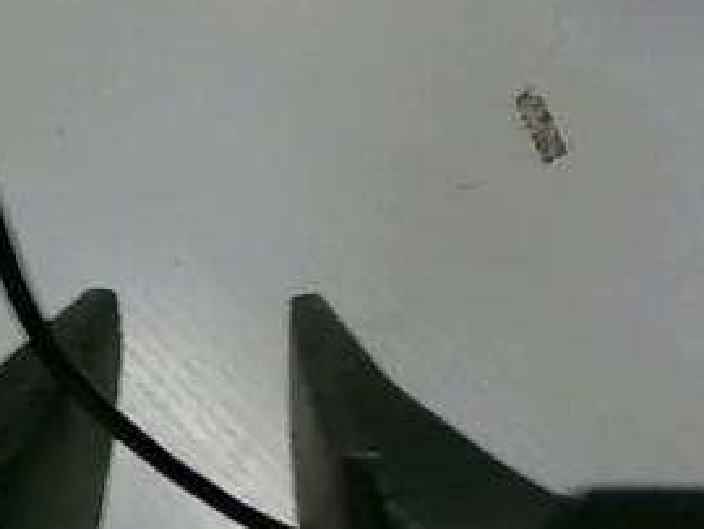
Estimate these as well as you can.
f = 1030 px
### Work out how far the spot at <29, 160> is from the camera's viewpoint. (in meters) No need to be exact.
About 0.39 meters.

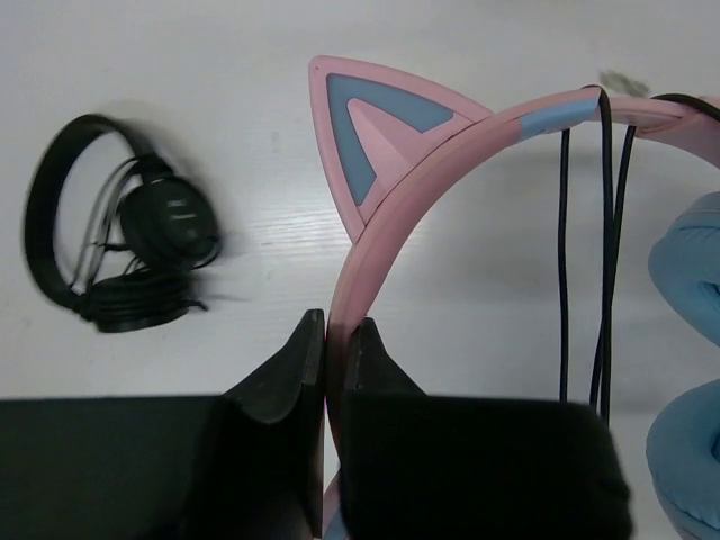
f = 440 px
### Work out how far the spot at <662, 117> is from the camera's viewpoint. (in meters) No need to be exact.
About 0.13 meters.

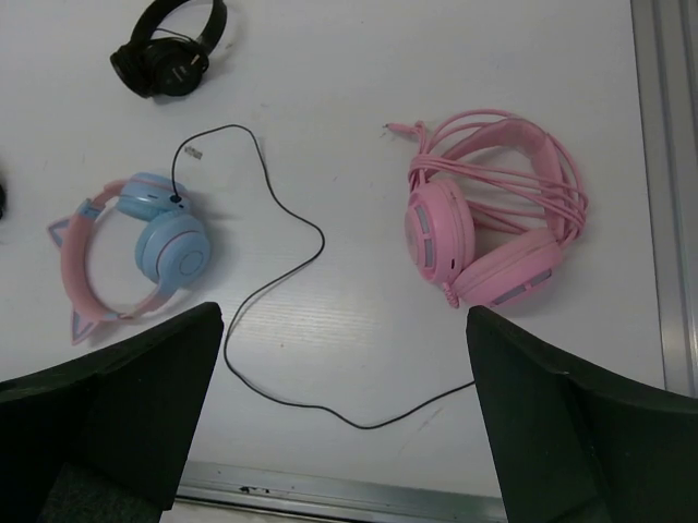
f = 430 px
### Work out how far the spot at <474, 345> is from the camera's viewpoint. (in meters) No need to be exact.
About 0.14 meters.

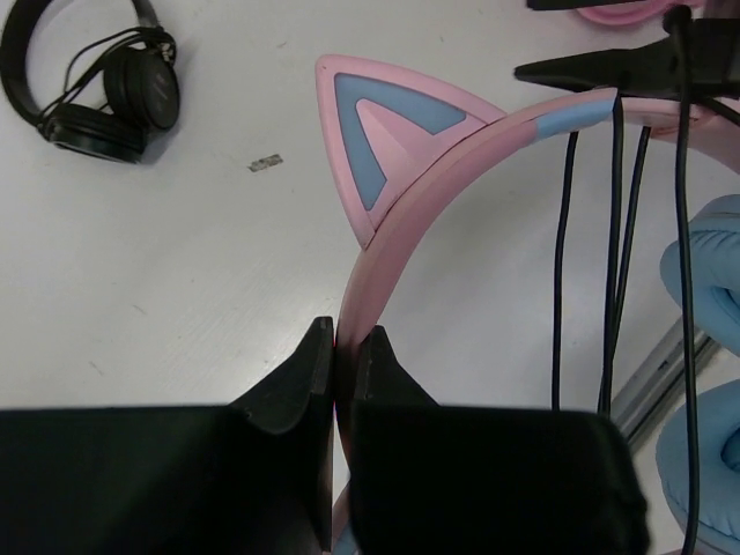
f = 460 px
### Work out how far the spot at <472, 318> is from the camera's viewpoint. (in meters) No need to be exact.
About 0.41 meters.

